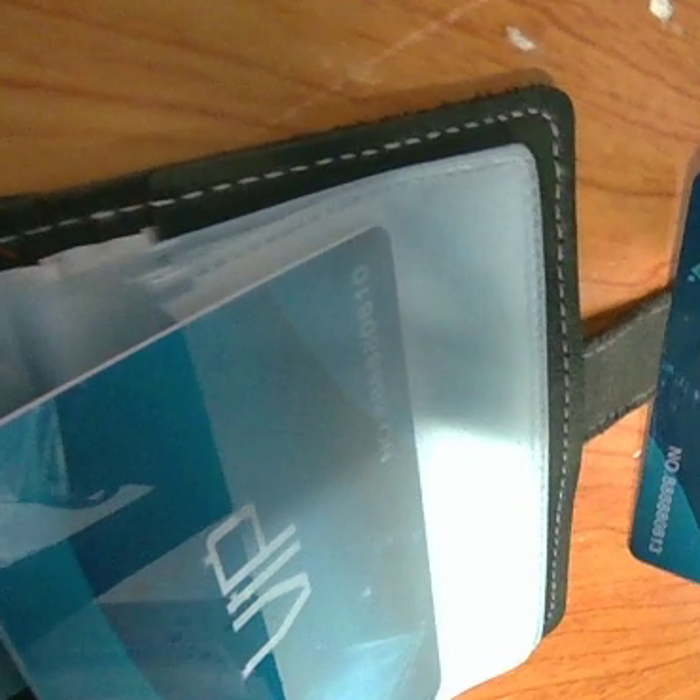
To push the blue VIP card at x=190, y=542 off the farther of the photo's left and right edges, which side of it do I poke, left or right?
left
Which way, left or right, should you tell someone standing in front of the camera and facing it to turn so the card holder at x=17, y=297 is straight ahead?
right
